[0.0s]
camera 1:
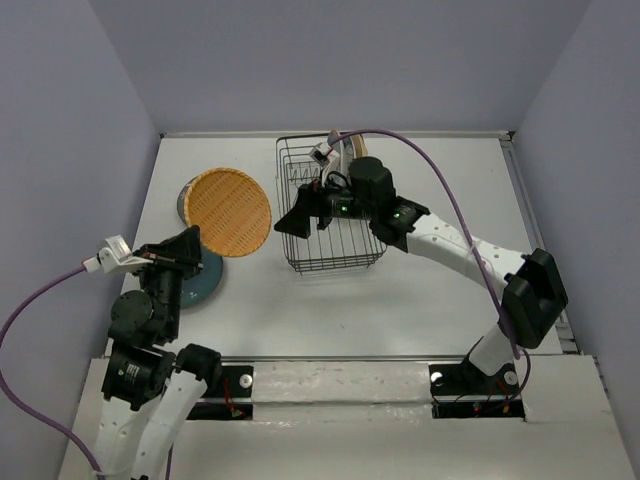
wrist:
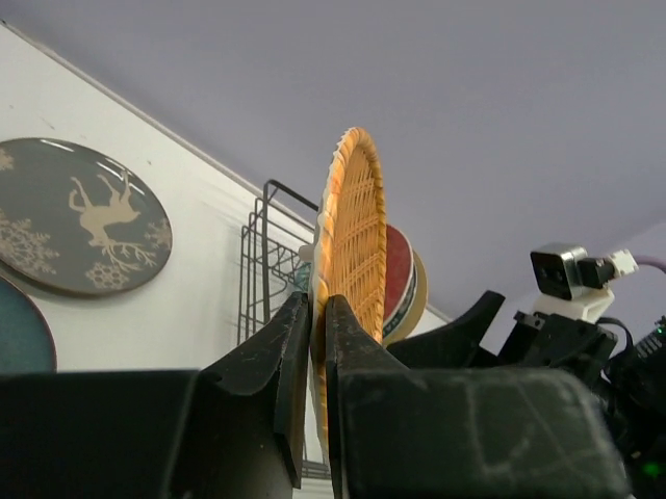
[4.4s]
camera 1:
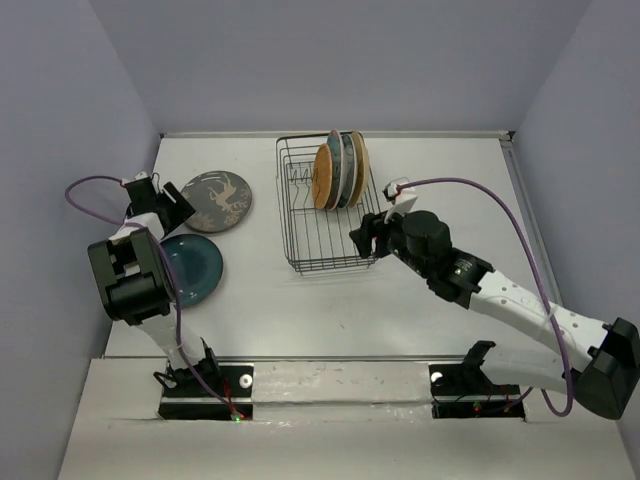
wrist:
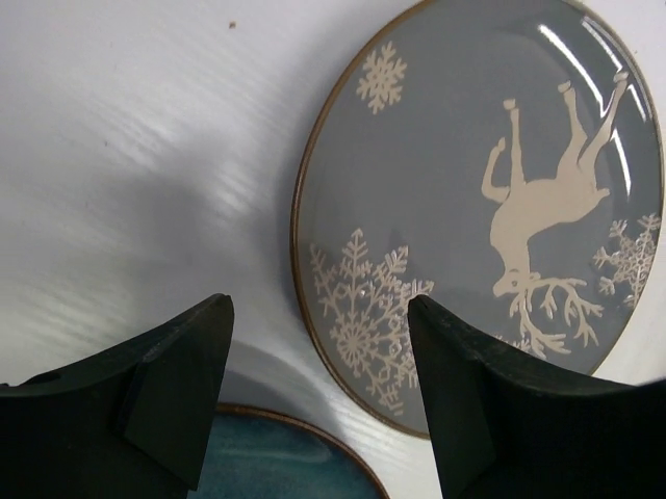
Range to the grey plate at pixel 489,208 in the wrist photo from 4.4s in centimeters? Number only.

20.0

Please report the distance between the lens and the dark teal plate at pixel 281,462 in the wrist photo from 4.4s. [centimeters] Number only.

16.8

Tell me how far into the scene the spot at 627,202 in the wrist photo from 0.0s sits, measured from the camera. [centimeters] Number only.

85.1

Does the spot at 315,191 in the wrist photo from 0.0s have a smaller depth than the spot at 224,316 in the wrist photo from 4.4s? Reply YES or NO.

NO.

